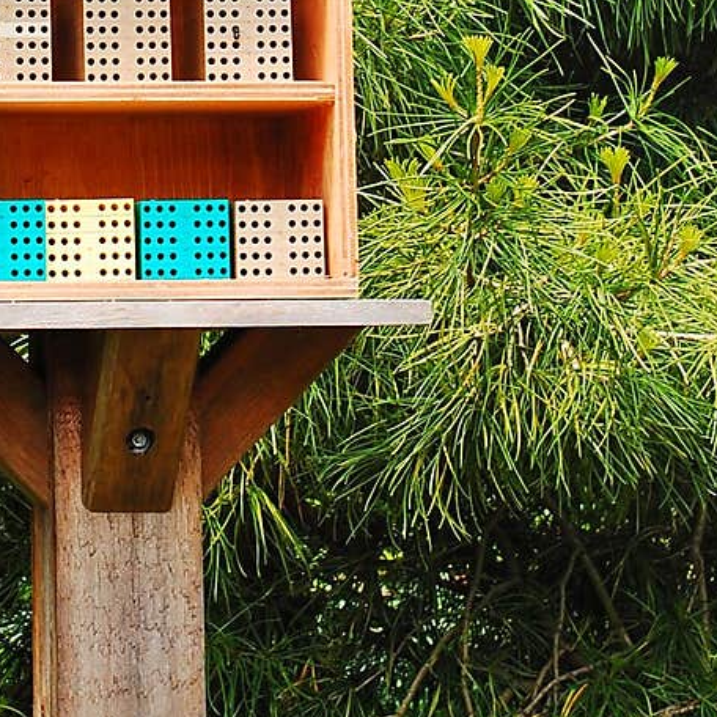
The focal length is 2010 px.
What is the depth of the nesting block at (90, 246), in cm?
228.5
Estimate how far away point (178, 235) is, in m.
2.33
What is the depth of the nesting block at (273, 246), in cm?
234.0
